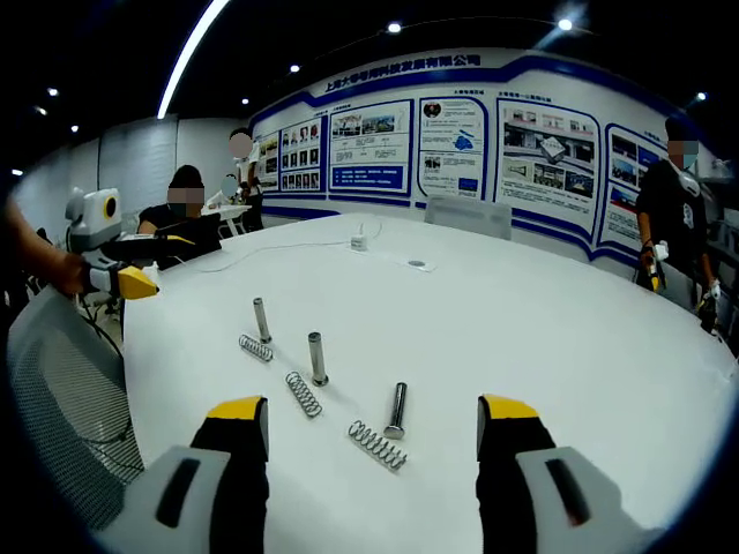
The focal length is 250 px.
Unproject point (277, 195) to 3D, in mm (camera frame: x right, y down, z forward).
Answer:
(-1614, -1516, 3659)

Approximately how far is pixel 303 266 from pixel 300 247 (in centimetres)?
16.1

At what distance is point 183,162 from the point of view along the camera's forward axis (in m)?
2.916

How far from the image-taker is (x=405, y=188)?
2330mm

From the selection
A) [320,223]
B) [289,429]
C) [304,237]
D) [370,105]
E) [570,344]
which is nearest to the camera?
[289,429]

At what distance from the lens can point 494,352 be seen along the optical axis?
0.894 ft

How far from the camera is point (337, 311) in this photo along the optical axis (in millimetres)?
358

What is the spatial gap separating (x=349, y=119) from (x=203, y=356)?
2973mm

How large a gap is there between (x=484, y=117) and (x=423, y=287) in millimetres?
2076

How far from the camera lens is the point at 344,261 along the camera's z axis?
56.2 centimetres

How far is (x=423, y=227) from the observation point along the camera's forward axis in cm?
99.5

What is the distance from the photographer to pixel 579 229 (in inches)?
56.86

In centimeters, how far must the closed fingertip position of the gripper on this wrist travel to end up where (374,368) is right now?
12.7

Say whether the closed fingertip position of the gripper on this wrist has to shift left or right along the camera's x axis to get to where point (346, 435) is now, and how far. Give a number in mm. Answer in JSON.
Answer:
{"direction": "left", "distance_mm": 26}

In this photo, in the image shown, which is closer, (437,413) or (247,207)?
(437,413)

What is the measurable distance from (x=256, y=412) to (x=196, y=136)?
513.2 cm

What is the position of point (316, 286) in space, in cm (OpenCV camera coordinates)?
(-10.4, 0.2, 43.4)

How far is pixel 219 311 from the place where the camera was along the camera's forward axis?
33.6cm

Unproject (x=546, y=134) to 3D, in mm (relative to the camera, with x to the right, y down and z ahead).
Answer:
(1426, -1251, 1326)

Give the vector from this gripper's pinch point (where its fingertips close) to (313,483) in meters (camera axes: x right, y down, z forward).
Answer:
(-0.048, 0.080, 0.003)

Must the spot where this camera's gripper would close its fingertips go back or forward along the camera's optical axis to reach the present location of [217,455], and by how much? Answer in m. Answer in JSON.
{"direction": "back", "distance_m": 0.074}

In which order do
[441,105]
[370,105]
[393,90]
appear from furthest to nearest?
[370,105] > [393,90] > [441,105]

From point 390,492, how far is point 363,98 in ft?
10.104

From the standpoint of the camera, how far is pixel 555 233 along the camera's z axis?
159.9 centimetres

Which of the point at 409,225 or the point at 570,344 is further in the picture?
the point at 409,225

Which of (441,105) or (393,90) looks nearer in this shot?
(441,105)

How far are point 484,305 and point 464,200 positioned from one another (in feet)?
2.828
